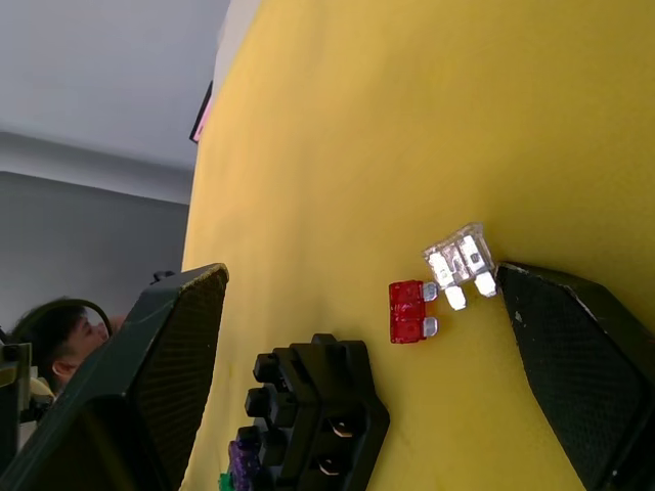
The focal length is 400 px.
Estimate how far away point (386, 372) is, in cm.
13.1
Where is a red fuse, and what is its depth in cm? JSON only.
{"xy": [412, 326], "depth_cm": 11.5}
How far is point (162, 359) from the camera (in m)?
0.06
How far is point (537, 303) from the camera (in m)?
0.08
